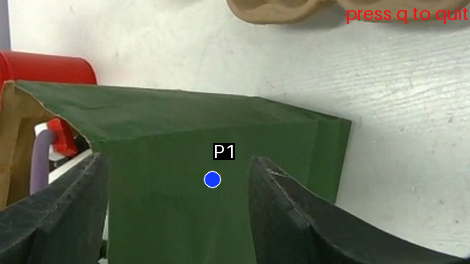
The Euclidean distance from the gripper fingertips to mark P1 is 105 millimeters.
